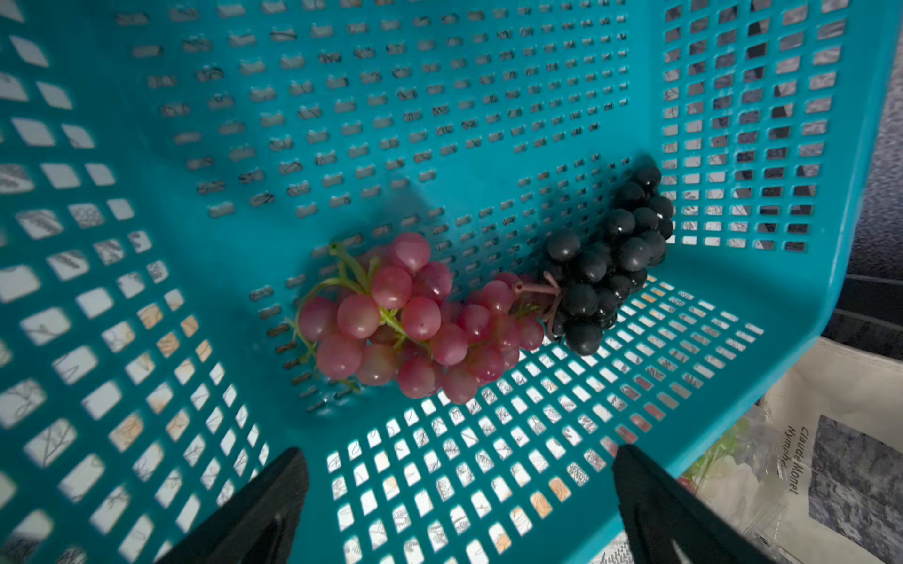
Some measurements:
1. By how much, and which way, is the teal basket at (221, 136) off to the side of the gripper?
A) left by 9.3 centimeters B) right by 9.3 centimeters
A)
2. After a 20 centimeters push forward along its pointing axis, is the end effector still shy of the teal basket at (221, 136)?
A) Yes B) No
B)
